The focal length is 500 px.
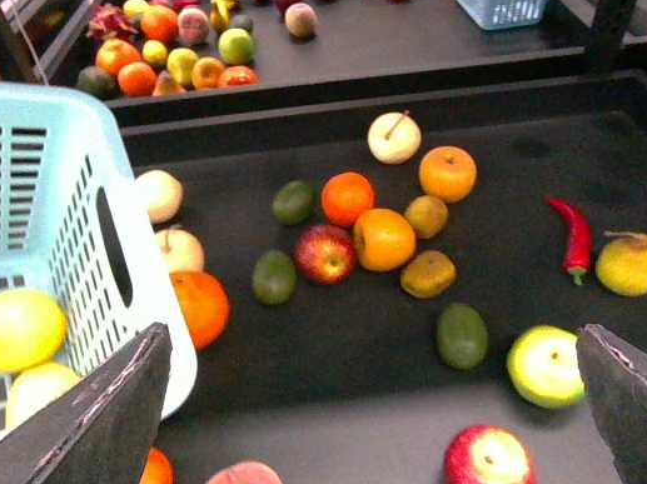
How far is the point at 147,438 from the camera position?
0.09 m

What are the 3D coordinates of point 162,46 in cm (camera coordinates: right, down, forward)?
(-37.6, -45.5, 115.0)

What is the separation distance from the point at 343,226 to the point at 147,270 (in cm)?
43.0

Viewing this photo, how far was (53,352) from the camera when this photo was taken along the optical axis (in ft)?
1.49

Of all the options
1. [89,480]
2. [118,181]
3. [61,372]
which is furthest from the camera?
[61,372]

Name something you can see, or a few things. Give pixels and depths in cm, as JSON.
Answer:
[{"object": "red chili", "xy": [573, 236], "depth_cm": 65.5}, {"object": "yellow pear-like fruit", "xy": [630, 264], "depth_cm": 58.4}, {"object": "tray", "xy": [342, 352], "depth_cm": 58.6}, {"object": "red apple", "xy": [488, 473], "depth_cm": 41.9}]

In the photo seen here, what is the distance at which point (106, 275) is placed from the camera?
1.200 feet

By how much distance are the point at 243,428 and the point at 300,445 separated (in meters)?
0.06

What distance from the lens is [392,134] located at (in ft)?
2.60

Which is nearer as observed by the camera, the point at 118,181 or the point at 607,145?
the point at 118,181

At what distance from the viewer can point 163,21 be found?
1223mm

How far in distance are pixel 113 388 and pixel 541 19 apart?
132.7cm

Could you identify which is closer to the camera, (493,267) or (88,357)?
(88,357)

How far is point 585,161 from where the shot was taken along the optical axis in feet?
2.62

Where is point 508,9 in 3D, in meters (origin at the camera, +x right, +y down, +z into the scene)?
(0.427, -0.538, 1.127)

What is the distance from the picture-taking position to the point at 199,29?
1222 mm

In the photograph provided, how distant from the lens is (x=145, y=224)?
1.078ft

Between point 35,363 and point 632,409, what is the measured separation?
0.47m
